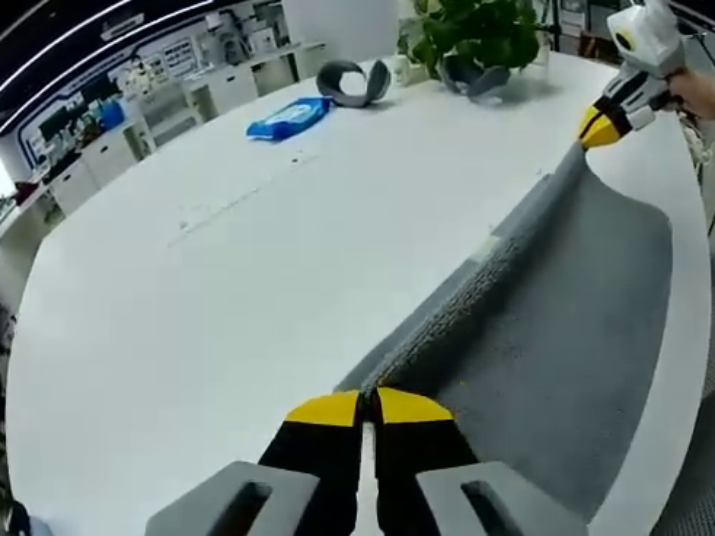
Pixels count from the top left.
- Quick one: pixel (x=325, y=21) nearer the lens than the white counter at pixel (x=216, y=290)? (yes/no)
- No
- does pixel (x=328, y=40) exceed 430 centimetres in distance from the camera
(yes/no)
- No
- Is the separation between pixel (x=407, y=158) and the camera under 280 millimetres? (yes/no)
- No
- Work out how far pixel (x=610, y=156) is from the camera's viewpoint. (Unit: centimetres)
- 34.3 centimetres
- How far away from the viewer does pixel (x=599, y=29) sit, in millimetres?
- 3288 millimetres
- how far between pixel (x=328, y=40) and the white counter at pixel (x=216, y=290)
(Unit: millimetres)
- 3244 millimetres
